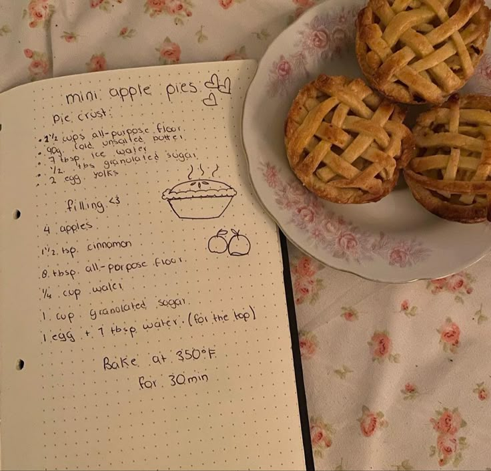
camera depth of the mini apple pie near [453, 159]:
0.408 m
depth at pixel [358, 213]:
0.438 m
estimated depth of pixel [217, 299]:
0.421 m
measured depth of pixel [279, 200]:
0.427 m
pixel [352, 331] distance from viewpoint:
0.428 m
